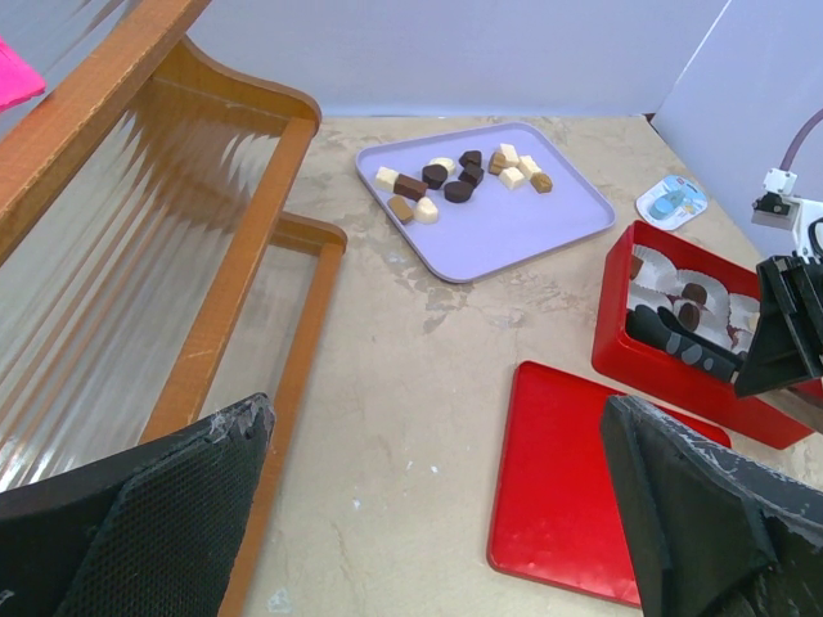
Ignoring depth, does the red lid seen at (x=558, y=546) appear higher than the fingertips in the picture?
no
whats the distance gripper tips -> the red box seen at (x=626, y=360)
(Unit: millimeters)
444 mm
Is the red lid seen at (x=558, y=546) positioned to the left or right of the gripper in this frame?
right
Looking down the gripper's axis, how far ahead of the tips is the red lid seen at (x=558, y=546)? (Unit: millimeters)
85 mm
